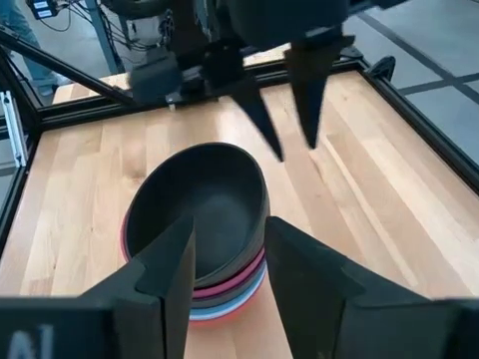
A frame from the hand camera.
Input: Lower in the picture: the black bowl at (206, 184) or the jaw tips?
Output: The jaw tips.
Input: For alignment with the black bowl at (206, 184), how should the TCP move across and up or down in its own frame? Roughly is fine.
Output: Left: 0.01 m; down: 0.08 m.
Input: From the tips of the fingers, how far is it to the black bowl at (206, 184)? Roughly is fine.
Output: Approximately 0.25 m.
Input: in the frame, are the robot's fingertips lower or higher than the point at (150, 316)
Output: Higher.
